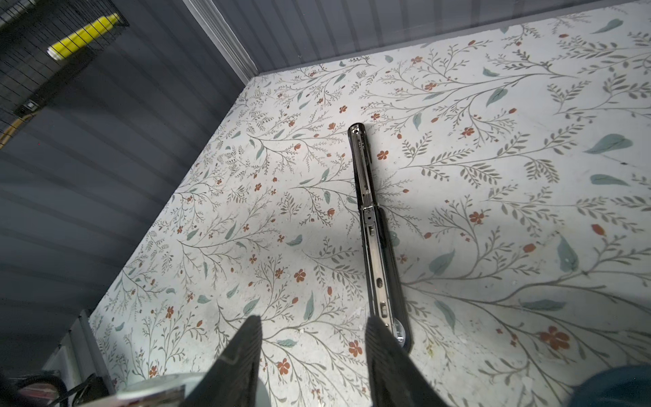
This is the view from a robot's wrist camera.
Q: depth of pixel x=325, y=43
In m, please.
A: about 0.558 m
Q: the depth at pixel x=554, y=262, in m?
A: about 0.198 m
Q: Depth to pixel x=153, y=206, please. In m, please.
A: about 0.604 m
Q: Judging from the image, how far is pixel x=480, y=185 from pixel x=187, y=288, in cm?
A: about 46.1 cm
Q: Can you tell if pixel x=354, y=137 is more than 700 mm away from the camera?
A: no
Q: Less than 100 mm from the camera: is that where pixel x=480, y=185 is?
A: no
